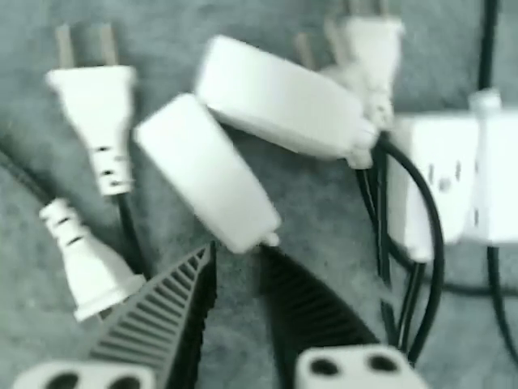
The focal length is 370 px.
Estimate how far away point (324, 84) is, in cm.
9.7
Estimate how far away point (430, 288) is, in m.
0.122
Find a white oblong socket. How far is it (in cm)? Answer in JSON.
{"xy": [206, 174], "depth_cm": 9.9}
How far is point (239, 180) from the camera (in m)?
0.101
